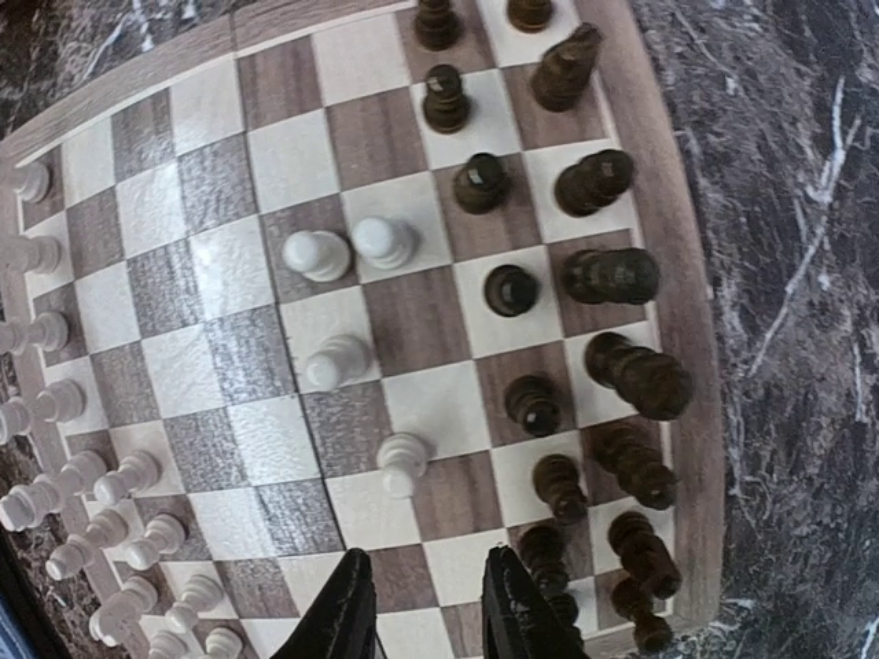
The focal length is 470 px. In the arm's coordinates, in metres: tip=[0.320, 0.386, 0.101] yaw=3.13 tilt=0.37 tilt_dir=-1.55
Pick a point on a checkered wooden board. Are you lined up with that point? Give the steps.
Checkered wooden board: pixel (181, 191)
Spot straight below the gripper: (431, 473)
Offset right in the image ≈ -0.088 m
Offset up in the image ≈ 0.098 m
Image right, in the arm's axes = (cos(yaw), sin(yaw)) = (cos(3.13), sin(3.13)) = (-1.000, 0.012)
Image up, in the arm's axes = (-sin(yaw), cos(yaw)) = (-0.012, -1.000)
Move = offset right × image right + offset up × image up = -0.088 × (-1.000, 0.012) + 0.098 × (-0.012, -1.000) = (0.087, -0.099) m
New position = tip + move = (0.320, 0.386) + (0.087, -0.099) = (0.407, 0.287) m
Distance to move = √(0.087² + (-0.099)²) = 0.132 m
Lined up (within 0.02 m)? 0.132 ≥ 0.02, so no
